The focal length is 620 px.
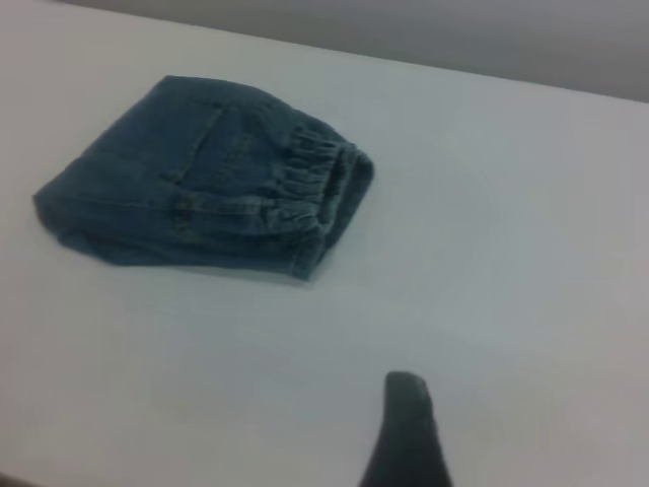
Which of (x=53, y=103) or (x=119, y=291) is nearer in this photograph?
(x=119, y=291)

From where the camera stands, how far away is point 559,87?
81.0cm

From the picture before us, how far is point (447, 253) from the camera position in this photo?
1.876 feet

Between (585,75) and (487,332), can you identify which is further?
(585,75)

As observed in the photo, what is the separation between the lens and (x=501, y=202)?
614mm

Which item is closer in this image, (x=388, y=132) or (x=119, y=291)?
(x=119, y=291)

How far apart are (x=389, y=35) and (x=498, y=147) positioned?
25.6cm

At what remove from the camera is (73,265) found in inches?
21.57

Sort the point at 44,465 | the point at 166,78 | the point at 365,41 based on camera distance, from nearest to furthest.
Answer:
the point at 44,465 < the point at 166,78 < the point at 365,41

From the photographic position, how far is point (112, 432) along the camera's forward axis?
451 mm

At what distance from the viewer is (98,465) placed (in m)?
0.44

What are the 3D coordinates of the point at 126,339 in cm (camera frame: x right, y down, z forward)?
(-15.6, 7.3, 50.2)

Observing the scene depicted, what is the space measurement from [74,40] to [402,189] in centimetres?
47.5

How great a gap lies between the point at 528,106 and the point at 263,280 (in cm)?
38.6

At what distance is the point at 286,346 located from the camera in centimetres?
50.7

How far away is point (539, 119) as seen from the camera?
2.290 ft

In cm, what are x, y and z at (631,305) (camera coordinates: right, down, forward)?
(26.8, 4.9, 53.5)

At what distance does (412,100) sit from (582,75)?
9.44 inches

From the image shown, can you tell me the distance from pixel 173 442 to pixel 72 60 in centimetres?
52.5

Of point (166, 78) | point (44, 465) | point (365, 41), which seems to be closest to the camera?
point (44, 465)

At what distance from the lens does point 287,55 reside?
0.78 meters

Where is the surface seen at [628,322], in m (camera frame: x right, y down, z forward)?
(0.260, 0.062, 0.524)

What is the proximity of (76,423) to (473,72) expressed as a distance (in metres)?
0.65
